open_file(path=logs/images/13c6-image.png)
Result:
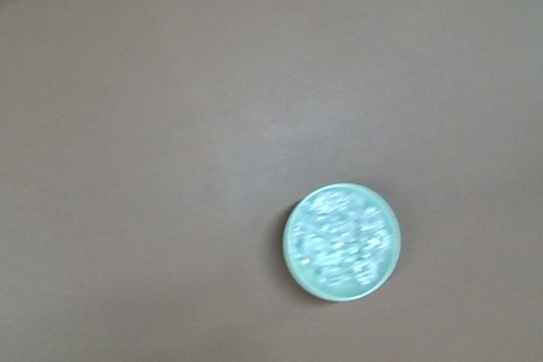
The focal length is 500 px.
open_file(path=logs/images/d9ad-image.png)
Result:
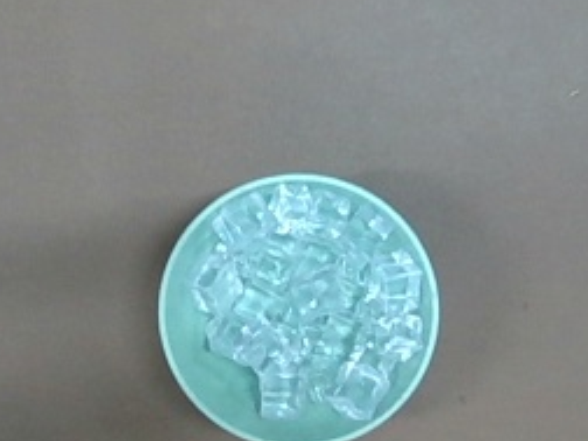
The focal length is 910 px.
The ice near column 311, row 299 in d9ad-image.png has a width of 4 in.
